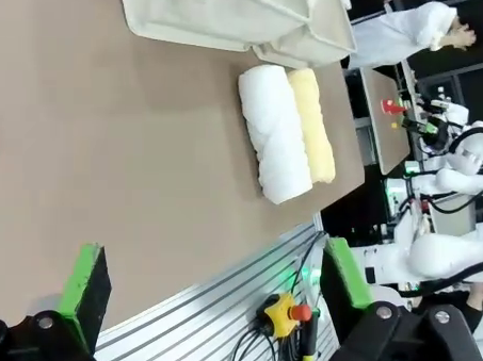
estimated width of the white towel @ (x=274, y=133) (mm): 81
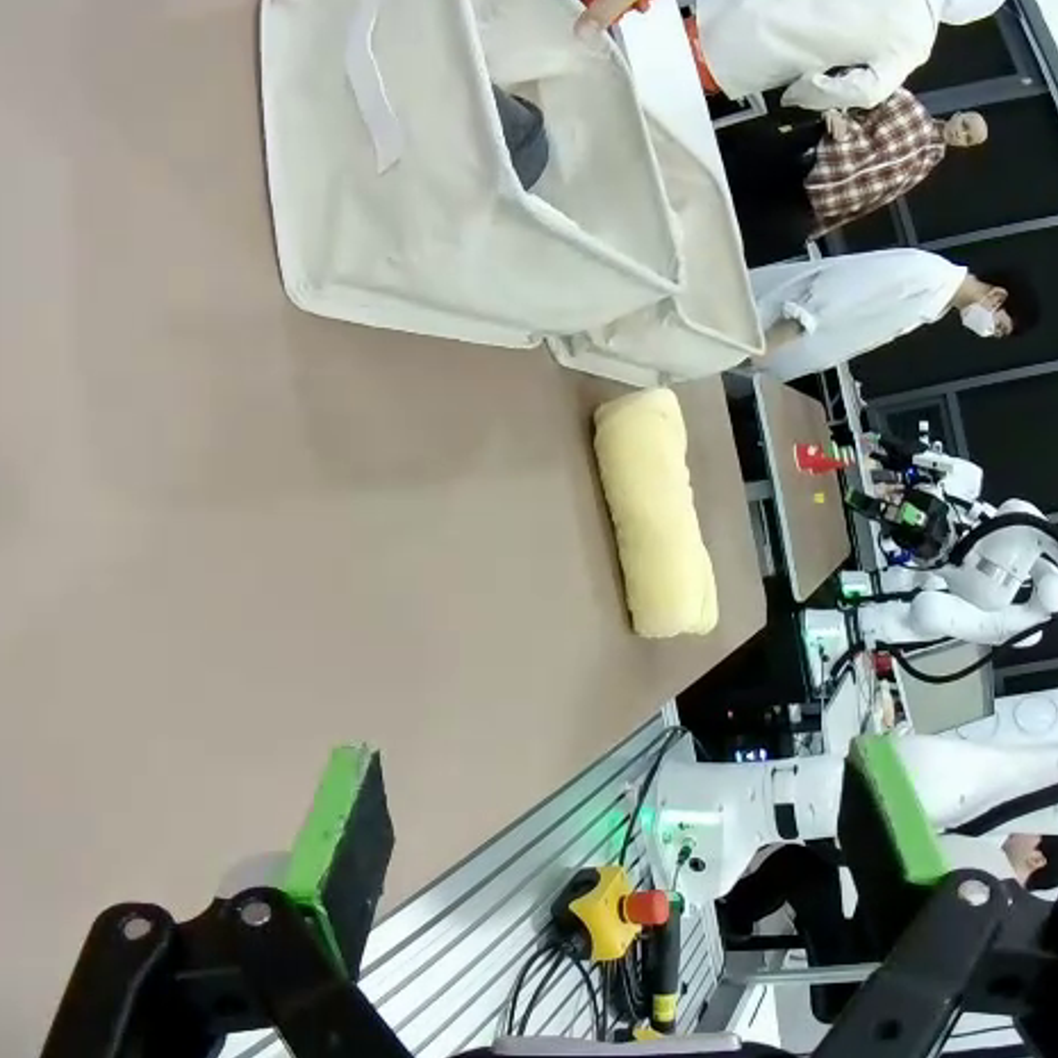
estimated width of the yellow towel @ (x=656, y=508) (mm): 72
